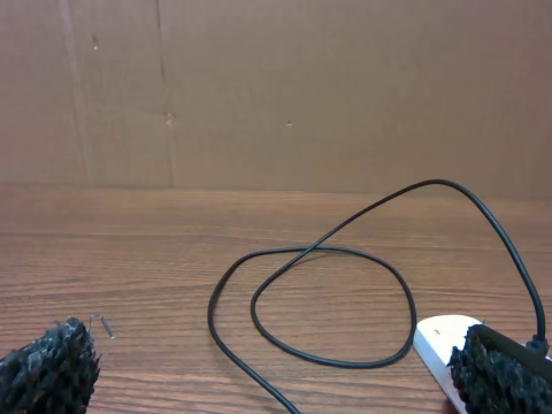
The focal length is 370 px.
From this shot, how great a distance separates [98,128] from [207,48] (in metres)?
0.222

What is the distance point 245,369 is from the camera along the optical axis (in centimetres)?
29.4

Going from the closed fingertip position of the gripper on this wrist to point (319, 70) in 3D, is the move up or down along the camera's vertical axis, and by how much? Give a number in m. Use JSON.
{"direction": "up", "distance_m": 0.240}

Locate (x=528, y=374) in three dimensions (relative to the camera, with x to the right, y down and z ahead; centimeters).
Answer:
(4.8, 3.2, 7.0)

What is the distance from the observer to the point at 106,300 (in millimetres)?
381

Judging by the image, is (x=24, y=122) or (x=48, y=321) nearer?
(x=48, y=321)

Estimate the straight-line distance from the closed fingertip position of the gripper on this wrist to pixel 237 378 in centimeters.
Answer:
23.3

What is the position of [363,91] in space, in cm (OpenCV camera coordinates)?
(13.5, -17.7, 56.8)

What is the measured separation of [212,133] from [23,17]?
0.314 metres

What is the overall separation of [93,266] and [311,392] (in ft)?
0.944

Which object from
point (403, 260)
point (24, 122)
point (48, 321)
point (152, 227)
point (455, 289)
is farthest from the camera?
point (24, 122)

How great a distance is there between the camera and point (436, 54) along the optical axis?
21.36 inches

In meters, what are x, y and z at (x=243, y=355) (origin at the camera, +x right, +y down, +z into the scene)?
(-0.028, 0.128, 0.321)

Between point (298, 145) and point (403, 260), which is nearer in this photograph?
point (403, 260)

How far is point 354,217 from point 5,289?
1.346ft

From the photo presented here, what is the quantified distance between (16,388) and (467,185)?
674 millimetres

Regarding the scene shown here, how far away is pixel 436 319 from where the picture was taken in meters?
0.330

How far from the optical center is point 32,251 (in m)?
0.461

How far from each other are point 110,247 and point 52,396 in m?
0.421

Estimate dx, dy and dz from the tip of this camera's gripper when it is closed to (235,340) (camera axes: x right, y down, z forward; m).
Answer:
(-0.038, 0.086, 0.242)

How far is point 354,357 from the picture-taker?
322 mm

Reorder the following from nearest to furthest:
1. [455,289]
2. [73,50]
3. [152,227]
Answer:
[455,289] → [152,227] → [73,50]

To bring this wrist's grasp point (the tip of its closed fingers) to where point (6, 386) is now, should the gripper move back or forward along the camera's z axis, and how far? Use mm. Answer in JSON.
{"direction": "back", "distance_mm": 30}

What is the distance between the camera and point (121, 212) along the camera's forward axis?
21.93 inches

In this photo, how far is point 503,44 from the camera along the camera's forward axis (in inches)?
21.00

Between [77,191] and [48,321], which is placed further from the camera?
[77,191]

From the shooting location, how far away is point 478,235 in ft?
1.696
